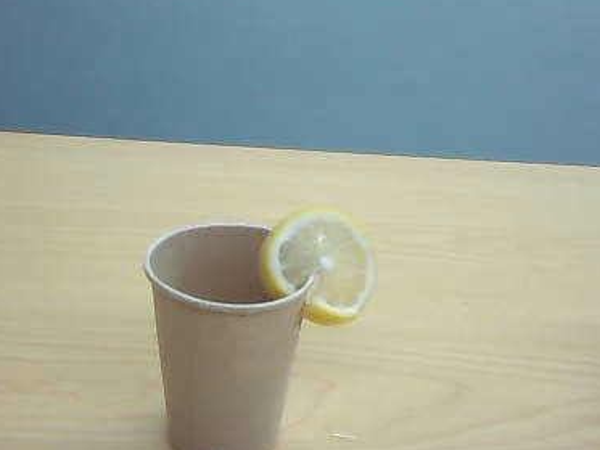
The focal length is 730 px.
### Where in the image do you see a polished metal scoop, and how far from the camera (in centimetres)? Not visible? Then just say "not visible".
not visible

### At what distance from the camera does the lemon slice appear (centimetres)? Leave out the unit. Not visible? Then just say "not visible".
31.4

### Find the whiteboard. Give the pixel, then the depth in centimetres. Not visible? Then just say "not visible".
not visible

